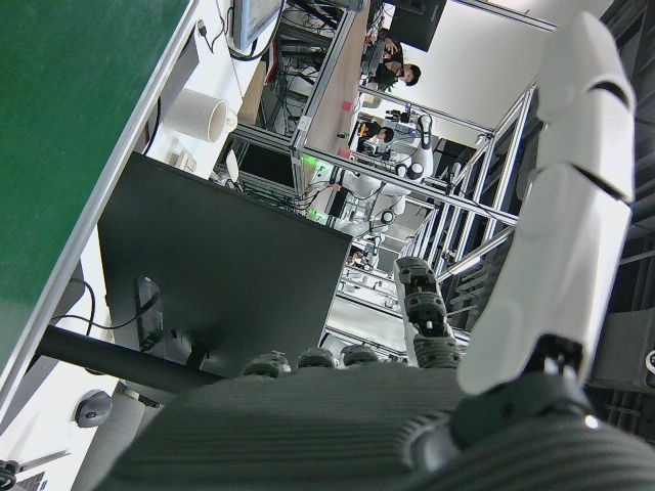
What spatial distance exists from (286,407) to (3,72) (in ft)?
0.554

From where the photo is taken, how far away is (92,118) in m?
0.230

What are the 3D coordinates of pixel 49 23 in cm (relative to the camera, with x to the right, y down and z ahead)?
(-11.0, -8.9, 18.5)

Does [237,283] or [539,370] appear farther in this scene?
[237,283]

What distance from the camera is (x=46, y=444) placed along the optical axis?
2.834 ft

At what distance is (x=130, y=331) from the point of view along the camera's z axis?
732 millimetres

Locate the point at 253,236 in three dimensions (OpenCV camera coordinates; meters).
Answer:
(-0.086, -0.014, 0.538)

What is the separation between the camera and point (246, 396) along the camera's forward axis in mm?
96

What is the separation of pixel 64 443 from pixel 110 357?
465mm

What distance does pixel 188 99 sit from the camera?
34.15 inches

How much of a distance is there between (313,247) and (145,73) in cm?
28.9

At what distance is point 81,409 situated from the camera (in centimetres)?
94.2

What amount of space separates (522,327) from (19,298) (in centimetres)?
23.1

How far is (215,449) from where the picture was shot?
8.1cm

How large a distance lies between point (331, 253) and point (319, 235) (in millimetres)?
24

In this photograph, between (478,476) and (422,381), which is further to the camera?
(422,381)

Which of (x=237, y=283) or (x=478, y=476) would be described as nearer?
(x=478, y=476)

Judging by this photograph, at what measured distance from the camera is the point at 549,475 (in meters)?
0.064

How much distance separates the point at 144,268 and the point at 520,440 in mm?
620

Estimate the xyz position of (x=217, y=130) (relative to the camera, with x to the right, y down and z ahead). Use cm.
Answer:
(-22.0, -23.4, 93.6)

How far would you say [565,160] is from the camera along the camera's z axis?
0.081 m

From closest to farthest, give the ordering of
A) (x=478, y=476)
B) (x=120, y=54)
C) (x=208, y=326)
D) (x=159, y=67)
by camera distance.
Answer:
(x=478, y=476) < (x=120, y=54) < (x=159, y=67) < (x=208, y=326)

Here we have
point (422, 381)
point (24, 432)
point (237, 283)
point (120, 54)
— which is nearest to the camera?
point (422, 381)
